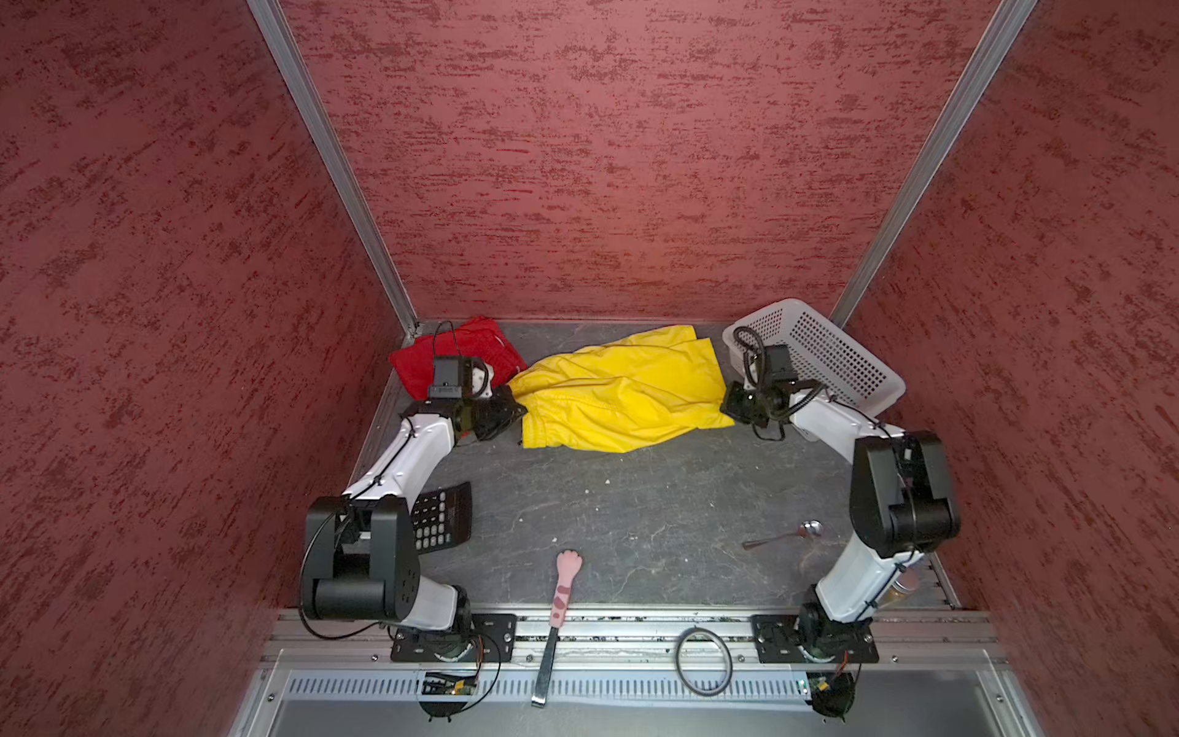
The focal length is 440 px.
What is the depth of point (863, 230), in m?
1.056
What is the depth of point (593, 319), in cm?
127.1
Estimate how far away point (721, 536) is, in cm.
87.2
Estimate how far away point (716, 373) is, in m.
1.077
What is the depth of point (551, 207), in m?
0.996
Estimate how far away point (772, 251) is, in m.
1.099
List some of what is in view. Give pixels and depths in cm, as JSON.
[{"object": "black calculator", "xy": [454, 517], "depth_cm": 86.0}, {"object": "metal spoon", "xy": [809, 529], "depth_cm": 85.4}]
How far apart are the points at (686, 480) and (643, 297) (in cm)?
50.4
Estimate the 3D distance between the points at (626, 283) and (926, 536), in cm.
84.2
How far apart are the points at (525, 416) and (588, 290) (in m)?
0.437
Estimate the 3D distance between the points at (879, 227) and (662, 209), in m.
0.518
